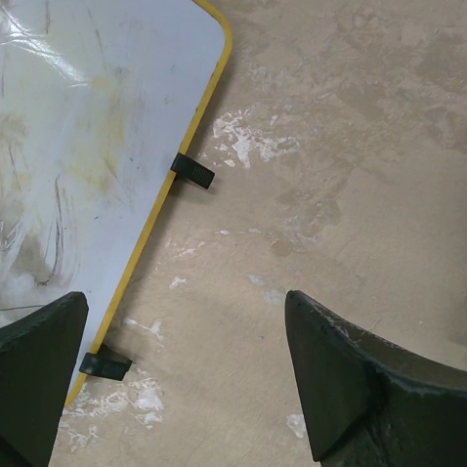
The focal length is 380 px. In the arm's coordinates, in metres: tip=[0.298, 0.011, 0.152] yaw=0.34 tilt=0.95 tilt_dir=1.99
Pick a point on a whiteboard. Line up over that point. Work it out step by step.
Whiteboard: at (35, 145)
Spot straight below the gripper: (212, 289)
Error right in the image ~ -0.100 m
Error up in the image ~ 0.087 m
Image right, in the arm's axes = (cos(yaw), sin(yaw)) = (cos(0.34), sin(0.34)) = (0.943, 0.333)
Image up, in the arm's axes = (-sin(yaw), cos(yaw)) = (-0.333, 0.943)
Move = error right * image right + error up * image up = -0.100 * (0.943, 0.333) + 0.087 * (-0.333, 0.943) = (-0.123, 0.049) m
New position = tip + move = (0.298, 0.011) + (-0.123, 0.049) = (0.175, 0.060) m
Length of the move = sqrt((-0.123)**2 + 0.049**2) = 0.132 m
Lined up to begin with (within 0.02 m)? 0.132 >= 0.02, so no
